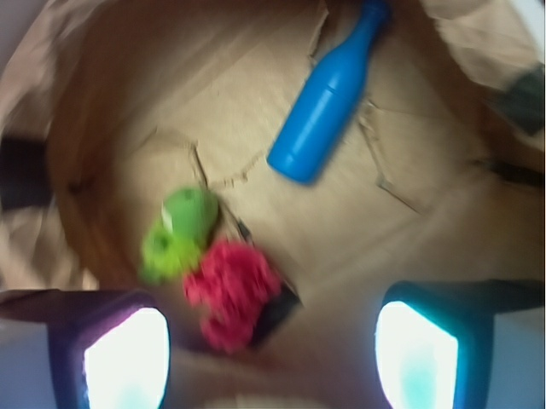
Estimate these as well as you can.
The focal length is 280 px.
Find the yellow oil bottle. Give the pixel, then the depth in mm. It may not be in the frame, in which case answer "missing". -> missing
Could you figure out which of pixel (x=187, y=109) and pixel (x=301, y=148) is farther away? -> pixel (x=187, y=109)
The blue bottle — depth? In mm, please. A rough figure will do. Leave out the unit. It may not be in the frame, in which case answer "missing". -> 157
